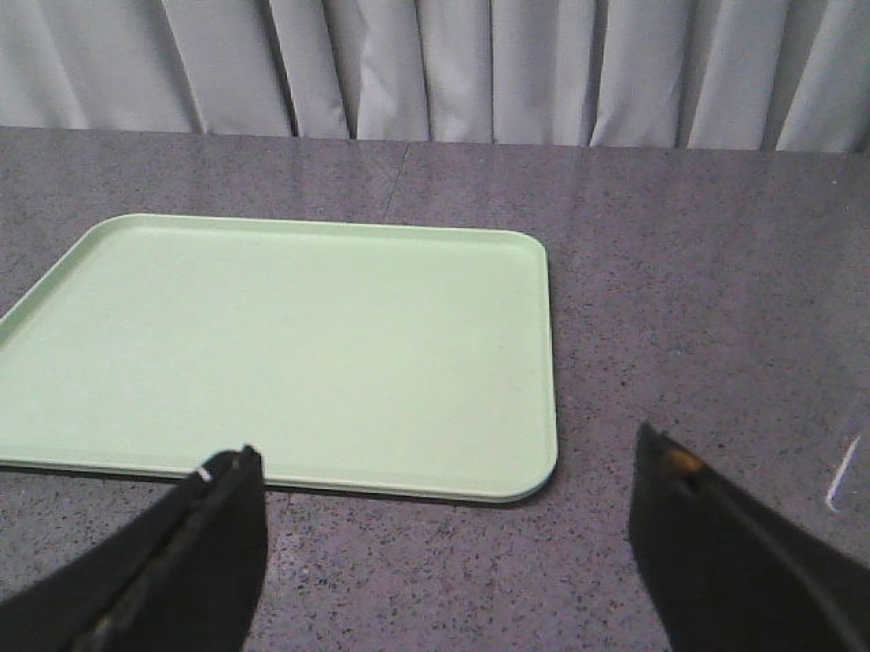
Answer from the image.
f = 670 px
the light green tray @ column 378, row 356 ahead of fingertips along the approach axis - 0.306 m
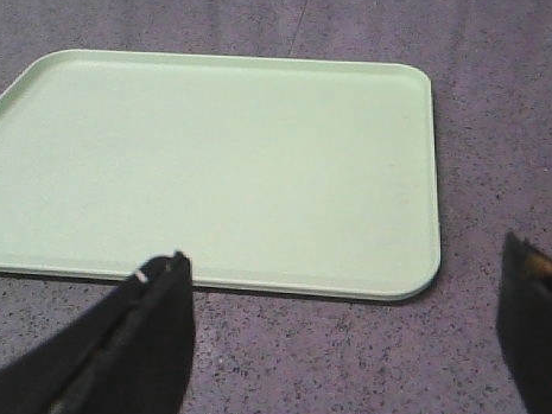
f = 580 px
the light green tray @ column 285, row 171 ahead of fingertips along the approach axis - 0.309 m
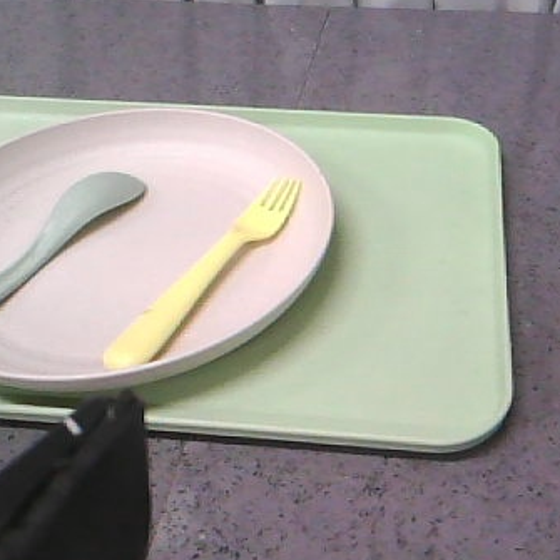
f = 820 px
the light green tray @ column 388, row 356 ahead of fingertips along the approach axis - 0.249 m
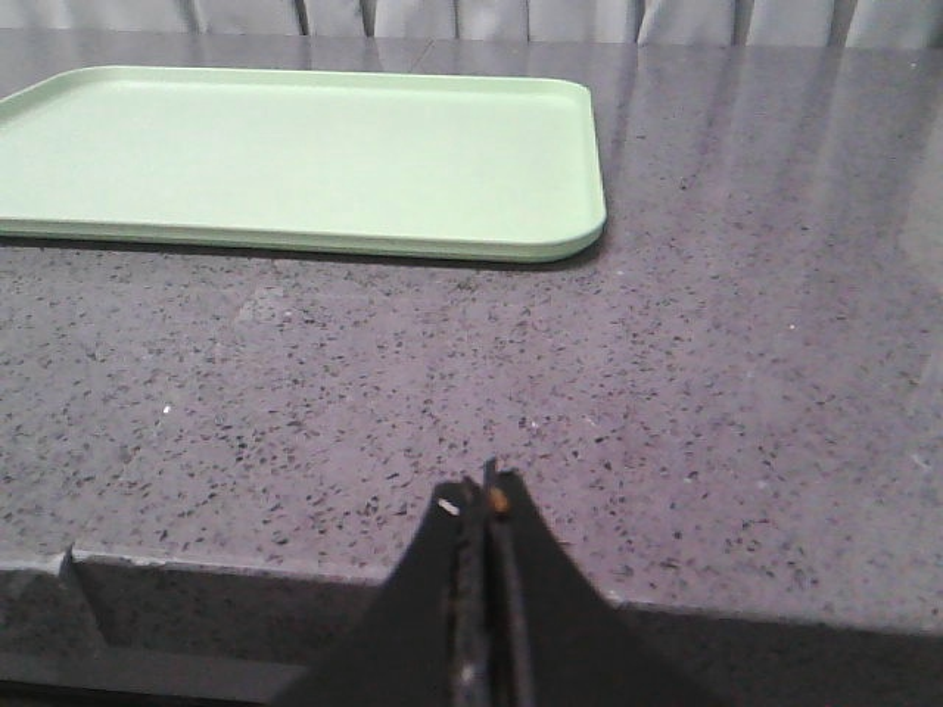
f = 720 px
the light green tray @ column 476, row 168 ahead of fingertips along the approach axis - 0.308 m
